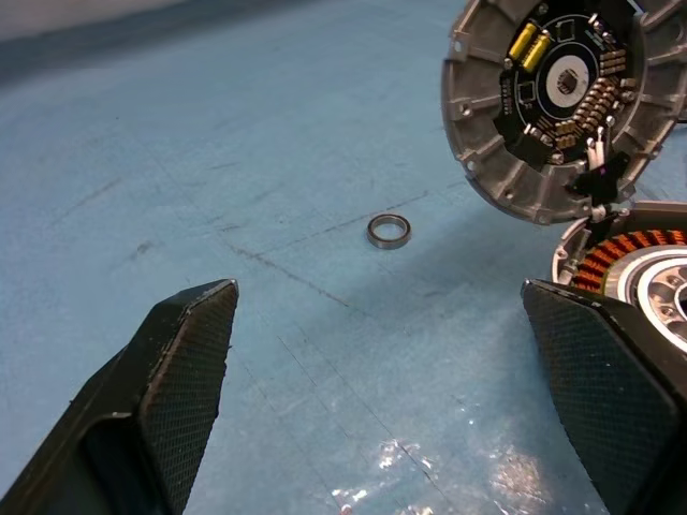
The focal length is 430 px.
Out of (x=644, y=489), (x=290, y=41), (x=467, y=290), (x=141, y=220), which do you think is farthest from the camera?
(x=290, y=41)

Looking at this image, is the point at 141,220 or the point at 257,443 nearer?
the point at 257,443

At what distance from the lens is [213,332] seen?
8.7 centimetres

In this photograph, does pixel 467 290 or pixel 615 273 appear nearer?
pixel 615 273

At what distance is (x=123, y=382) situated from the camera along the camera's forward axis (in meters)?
0.063

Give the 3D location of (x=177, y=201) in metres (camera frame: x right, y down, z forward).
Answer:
(-0.090, -0.033, 0.233)

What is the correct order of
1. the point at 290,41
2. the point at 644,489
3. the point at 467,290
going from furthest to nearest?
the point at 290,41, the point at 467,290, the point at 644,489

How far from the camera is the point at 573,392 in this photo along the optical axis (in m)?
0.081

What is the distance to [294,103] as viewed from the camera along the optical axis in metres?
0.302

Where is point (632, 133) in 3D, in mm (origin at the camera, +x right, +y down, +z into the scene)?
(100, -44, 145)

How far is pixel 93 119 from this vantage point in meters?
0.314

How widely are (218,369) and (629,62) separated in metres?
0.160

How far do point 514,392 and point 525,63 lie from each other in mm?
106

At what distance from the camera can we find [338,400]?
0.145m

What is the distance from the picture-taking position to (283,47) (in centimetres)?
38.3

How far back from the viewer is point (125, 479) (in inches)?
2.37

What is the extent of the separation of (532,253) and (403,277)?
0.190ft

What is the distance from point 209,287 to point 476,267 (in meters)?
0.121

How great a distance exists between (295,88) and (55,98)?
0.202 metres

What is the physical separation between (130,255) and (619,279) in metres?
0.206

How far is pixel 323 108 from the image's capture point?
0.293m

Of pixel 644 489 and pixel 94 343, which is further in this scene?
pixel 94 343

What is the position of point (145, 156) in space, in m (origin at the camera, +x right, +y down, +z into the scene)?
(-0.126, -0.067, 0.271)
